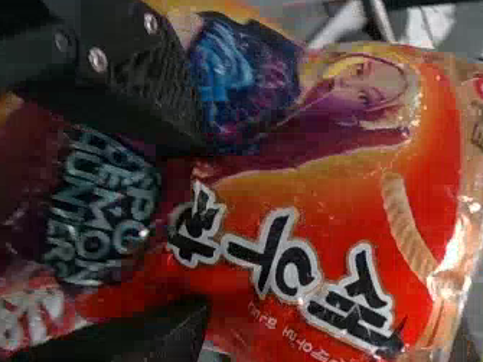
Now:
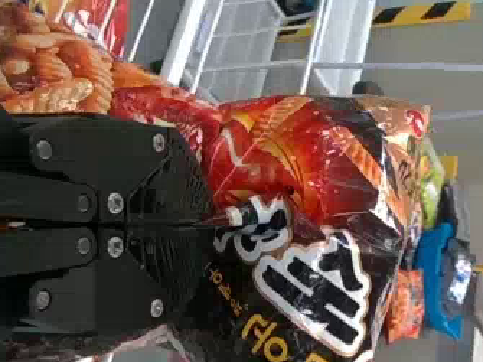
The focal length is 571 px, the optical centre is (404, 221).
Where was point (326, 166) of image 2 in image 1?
moved
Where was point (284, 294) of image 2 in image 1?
moved
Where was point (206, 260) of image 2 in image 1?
moved
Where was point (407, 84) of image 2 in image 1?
out of view
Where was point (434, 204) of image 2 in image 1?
out of view
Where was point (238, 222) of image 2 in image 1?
moved
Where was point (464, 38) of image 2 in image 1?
out of view
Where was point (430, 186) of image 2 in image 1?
out of view
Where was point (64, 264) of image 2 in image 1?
on the gripper
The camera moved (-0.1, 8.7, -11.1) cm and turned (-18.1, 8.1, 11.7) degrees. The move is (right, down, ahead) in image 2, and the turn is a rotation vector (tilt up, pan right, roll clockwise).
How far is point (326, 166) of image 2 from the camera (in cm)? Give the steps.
Same point in image 1: it moved, so can't triangulate
Depth by eye ~ 18.8 cm
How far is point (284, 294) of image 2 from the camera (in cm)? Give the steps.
Same point in image 1: it moved, so can't triangulate
Depth by eye ~ 17.2 cm
